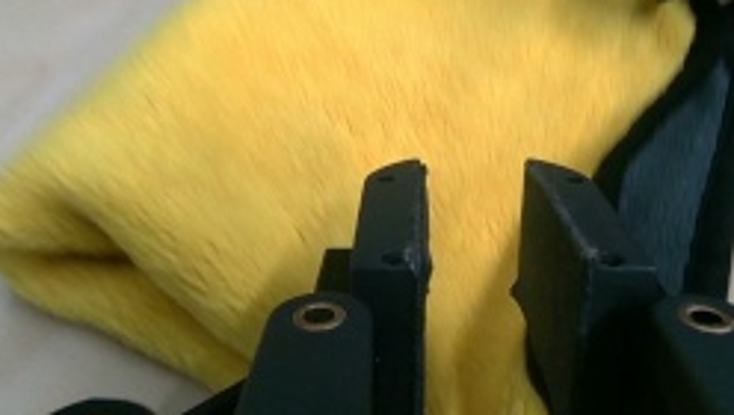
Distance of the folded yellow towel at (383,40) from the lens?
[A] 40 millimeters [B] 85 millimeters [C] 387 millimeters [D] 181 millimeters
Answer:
[D] 181 millimeters
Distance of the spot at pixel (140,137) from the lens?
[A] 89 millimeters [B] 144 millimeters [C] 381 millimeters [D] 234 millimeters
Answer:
[B] 144 millimeters
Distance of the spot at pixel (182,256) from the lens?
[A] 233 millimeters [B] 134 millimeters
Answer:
[B] 134 millimeters
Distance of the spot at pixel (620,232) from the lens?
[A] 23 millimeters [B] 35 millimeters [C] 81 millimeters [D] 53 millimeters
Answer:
[C] 81 millimeters
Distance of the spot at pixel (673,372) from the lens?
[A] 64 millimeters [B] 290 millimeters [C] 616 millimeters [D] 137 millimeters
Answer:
[A] 64 millimeters
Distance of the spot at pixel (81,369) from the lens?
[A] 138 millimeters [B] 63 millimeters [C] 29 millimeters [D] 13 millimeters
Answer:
[A] 138 millimeters
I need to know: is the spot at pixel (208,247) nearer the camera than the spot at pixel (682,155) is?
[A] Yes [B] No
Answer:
[A] Yes
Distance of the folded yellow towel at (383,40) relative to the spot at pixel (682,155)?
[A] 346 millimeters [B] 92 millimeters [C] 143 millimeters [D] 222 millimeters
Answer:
[B] 92 millimeters
